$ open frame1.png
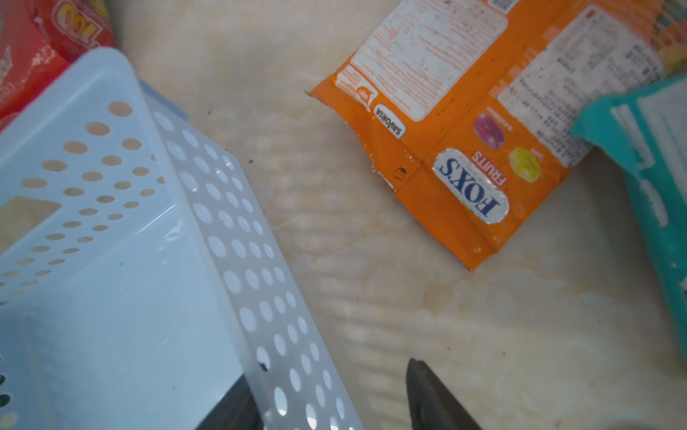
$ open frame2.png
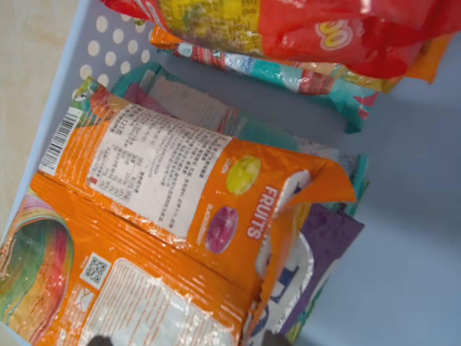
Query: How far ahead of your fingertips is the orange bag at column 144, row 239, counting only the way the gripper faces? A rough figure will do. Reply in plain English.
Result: Approximately 45 mm.
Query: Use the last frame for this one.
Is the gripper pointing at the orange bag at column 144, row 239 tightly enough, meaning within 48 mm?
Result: yes
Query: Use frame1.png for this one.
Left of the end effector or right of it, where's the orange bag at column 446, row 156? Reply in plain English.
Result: right
